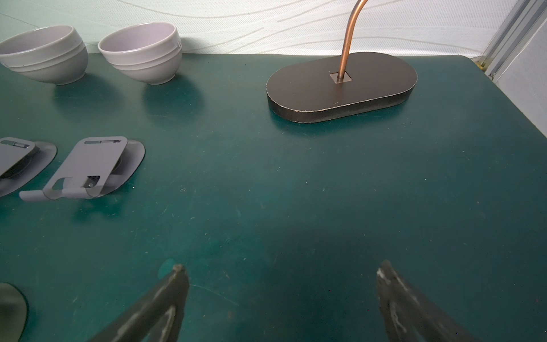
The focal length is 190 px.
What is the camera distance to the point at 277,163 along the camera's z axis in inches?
8.87

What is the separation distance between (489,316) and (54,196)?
1.292 feet

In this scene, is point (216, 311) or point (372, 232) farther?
point (372, 232)

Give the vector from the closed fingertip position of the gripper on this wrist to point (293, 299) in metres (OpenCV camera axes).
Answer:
(0.010, 0.044, 0.052)

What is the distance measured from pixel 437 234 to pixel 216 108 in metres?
0.303

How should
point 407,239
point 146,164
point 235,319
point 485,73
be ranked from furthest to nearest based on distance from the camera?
1. point 485,73
2. point 146,164
3. point 407,239
4. point 235,319

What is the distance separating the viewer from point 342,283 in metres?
0.152

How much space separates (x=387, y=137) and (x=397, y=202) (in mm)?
88

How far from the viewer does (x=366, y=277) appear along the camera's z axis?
153 millimetres

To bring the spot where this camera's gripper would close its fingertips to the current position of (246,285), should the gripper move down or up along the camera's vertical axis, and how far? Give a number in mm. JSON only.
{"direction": "down", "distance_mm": 38}

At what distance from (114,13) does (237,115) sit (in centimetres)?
38.1

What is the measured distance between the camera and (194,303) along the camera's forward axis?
0.486ft

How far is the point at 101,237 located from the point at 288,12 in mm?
421

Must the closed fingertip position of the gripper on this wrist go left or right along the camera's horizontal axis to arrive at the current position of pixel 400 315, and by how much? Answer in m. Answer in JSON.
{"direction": "right", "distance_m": 0.044}

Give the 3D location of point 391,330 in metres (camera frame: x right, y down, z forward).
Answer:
(0.046, 0.063, 0.079)

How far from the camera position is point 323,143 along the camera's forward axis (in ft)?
0.790

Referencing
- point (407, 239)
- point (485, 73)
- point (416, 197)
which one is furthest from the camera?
point (485, 73)

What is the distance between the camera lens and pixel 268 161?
8.96 inches

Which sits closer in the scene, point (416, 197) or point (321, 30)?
point (416, 197)

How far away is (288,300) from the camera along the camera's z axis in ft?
0.480

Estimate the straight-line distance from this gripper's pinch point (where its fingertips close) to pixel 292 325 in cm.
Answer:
7.0

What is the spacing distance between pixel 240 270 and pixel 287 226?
0.173 ft

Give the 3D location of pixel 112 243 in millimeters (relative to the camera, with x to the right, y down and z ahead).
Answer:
(-156, 67, 179)

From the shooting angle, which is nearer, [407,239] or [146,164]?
[407,239]

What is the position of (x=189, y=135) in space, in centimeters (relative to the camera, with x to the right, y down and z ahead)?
(-12.3, -4.0, 26.1)

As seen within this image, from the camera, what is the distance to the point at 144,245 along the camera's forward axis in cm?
17.6

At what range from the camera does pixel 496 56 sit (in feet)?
1.097
